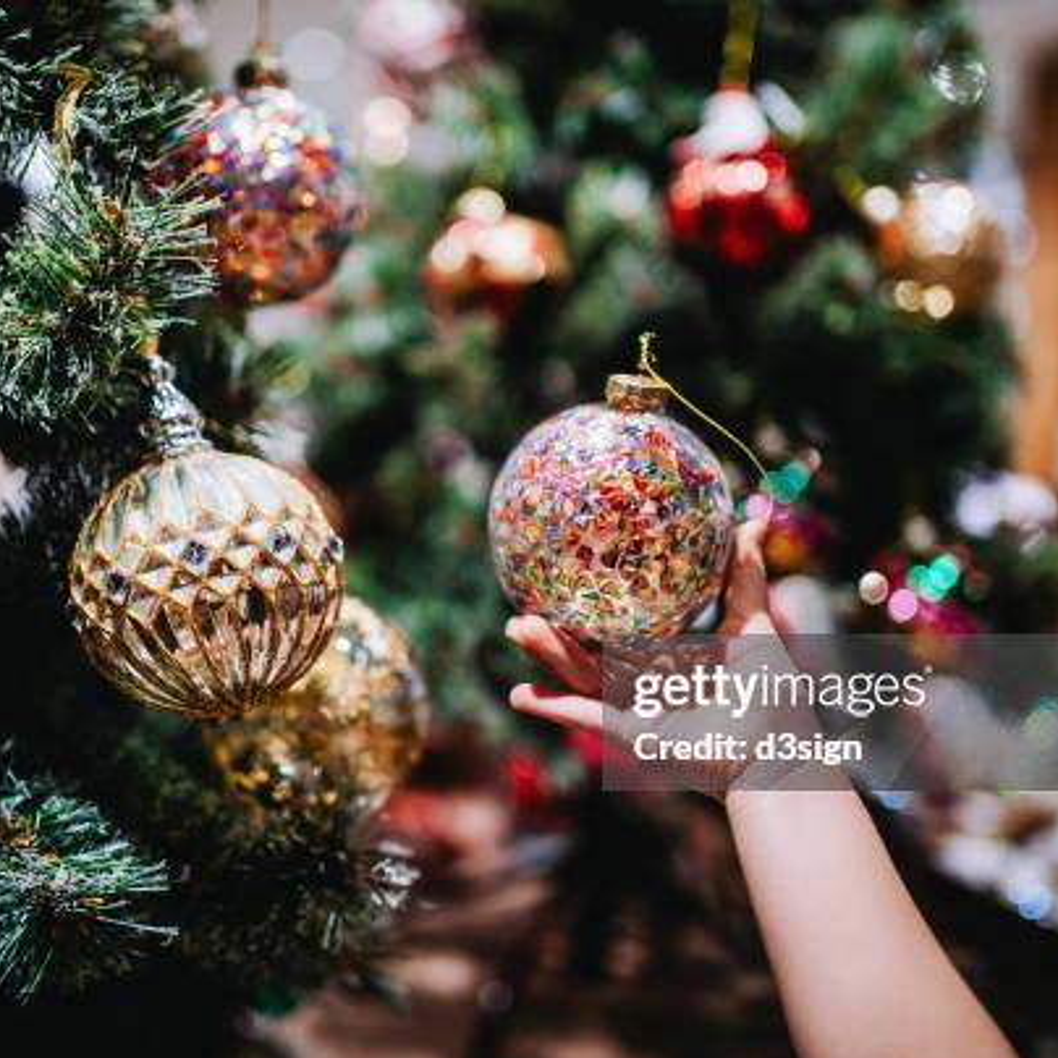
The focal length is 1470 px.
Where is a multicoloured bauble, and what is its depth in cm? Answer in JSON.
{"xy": [611, 519], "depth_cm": 45.9}
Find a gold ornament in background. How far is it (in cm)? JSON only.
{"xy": [202, 574], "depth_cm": 42.3}
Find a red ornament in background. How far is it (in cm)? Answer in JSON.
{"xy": [734, 187], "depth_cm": 75.2}
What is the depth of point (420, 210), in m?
1.08
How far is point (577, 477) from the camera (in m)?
0.46
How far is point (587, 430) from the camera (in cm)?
47.3
